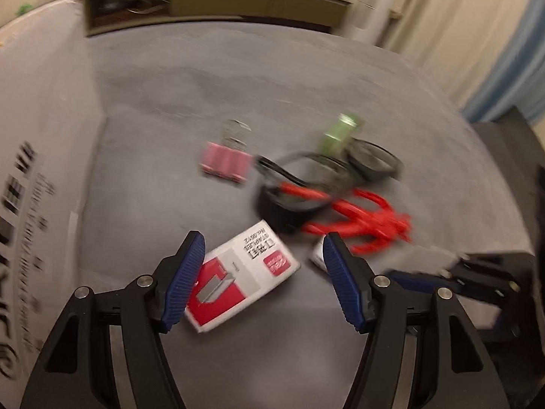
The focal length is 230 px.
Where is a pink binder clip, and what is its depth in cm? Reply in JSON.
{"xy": [225, 160], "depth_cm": 16.4}
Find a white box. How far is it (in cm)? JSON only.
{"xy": [246, 267], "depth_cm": 11.6}
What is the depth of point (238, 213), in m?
0.16
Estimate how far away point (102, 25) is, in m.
0.85
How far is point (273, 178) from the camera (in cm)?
17.1
